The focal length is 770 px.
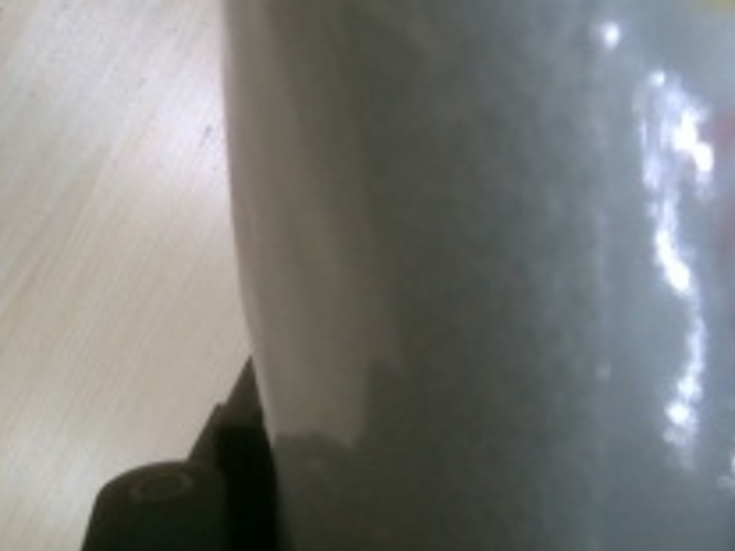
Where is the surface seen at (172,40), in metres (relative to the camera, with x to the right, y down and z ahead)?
(-0.073, -0.088, 0.299)

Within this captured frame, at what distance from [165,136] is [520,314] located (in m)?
0.292

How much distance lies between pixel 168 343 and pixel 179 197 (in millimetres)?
110

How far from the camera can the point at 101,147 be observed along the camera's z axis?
291 mm

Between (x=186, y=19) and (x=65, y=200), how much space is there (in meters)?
0.082

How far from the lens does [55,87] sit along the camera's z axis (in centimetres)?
25.2

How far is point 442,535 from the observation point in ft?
0.212

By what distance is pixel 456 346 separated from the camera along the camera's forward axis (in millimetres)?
63

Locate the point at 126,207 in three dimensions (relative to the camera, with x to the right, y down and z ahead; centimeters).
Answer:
(-9.9, -2.8, 32.8)

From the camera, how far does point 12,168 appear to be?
0.252 m

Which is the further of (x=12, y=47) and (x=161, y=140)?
(x=161, y=140)

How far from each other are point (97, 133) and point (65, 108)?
0.024 m

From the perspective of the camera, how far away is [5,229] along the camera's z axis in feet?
0.861

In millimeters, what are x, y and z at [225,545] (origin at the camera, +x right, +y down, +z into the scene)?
(-12, 23, 66)

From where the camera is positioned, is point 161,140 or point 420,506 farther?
point 161,140

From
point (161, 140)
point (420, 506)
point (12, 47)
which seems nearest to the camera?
point (420, 506)

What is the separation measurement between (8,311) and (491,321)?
26.6 cm

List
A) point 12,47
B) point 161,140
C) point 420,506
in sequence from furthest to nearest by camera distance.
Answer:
1. point 161,140
2. point 12,47
3. point 420,506

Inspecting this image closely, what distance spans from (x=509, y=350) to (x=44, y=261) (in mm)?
266

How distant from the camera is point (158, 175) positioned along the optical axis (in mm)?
342

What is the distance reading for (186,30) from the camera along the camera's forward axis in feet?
1.003

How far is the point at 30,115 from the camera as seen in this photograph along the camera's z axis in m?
0.247
